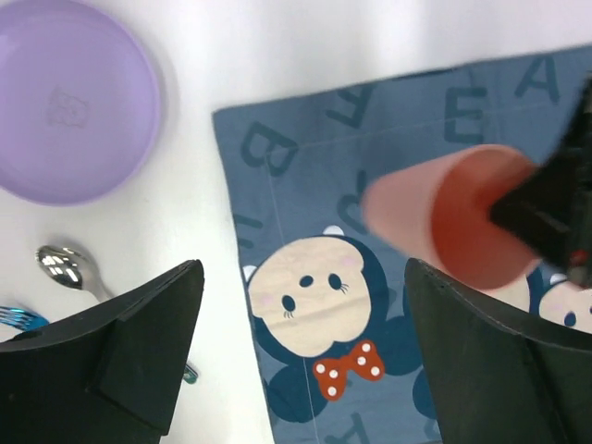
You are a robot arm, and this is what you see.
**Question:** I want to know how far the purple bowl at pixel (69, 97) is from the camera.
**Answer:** 0.368 meters

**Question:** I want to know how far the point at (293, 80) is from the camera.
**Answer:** 0.375 meters

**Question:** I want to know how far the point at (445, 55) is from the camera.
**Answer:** 0.377 meters

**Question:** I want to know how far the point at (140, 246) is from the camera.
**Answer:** 0.386 meters

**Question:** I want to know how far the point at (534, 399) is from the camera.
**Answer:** 0.066 meters

